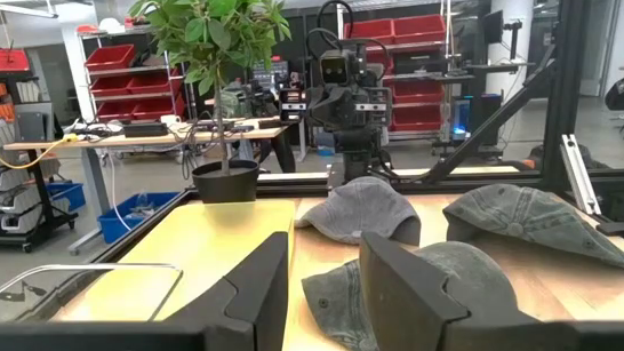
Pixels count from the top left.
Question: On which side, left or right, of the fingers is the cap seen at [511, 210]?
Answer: right

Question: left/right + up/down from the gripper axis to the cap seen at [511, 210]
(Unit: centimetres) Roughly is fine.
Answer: right by 27 cm, down by 13 cm

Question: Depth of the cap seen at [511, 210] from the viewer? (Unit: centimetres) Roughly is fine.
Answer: 47 cm

